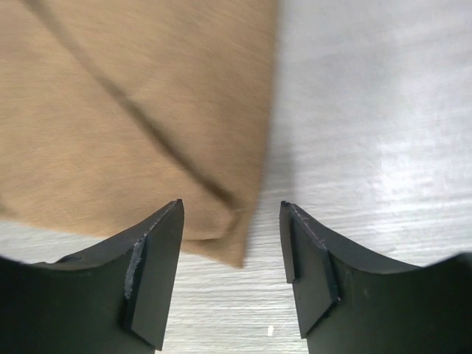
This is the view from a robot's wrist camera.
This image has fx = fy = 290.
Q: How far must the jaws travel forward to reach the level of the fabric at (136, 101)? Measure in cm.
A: 9.4 cm
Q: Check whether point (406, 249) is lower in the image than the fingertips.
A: Yes
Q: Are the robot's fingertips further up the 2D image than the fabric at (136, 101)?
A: No
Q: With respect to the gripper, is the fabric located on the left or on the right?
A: Left
